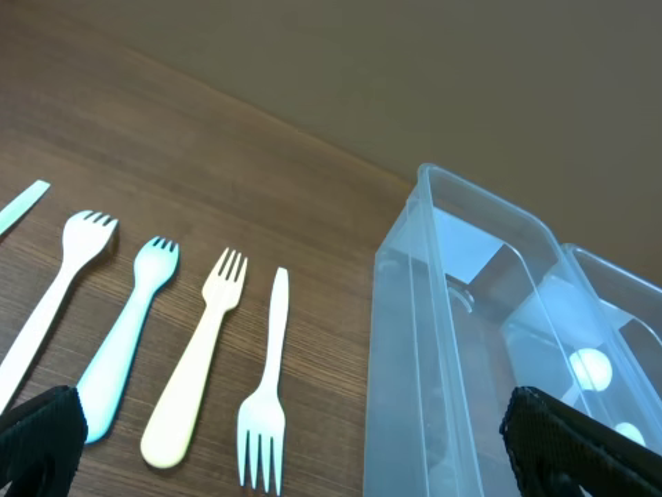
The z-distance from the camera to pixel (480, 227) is 41.9 cm.
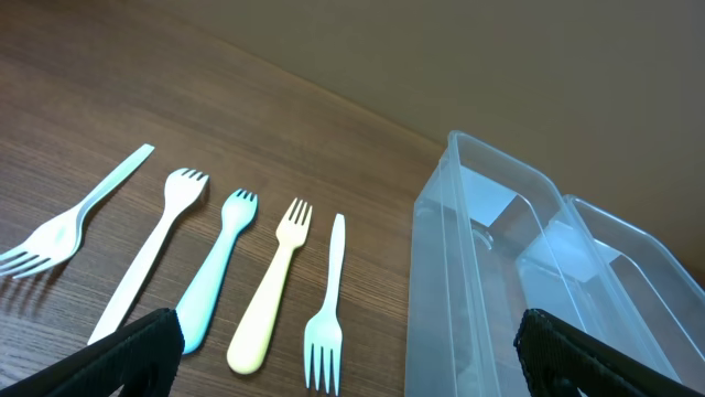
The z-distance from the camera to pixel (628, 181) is 59.5 cm.
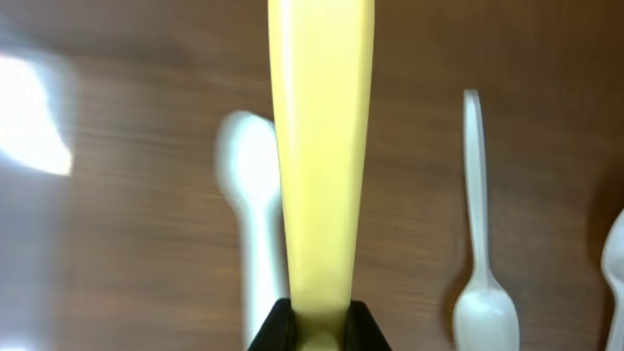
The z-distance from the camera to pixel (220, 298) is 23.5 cm.
